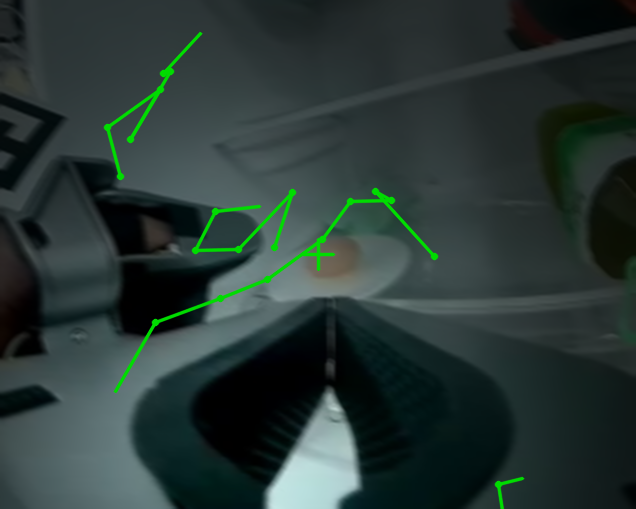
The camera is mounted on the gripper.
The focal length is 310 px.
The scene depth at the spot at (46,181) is 0.09m.
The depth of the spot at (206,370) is 0.07m.
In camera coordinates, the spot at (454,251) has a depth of 0.47m.
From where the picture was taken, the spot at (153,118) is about 0.24m away.
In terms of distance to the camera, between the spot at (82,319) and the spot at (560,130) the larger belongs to the spot at (560,130).
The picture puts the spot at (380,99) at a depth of 0.19m.
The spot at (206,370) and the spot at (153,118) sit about 0.25m from each other.
